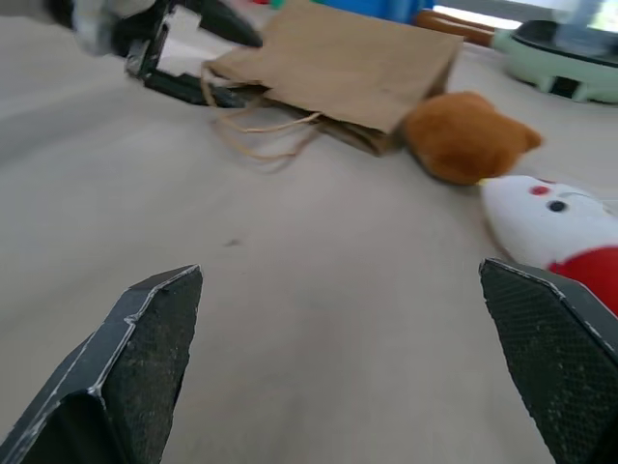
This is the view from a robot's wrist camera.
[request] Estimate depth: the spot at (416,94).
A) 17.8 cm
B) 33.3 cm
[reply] B
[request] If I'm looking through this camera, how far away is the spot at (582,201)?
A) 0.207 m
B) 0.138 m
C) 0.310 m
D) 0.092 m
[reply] A
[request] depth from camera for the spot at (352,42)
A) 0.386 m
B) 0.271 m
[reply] A
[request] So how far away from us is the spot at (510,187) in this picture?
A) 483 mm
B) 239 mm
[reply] B
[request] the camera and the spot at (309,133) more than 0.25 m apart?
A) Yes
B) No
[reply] A
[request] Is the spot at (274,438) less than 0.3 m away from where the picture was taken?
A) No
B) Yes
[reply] B
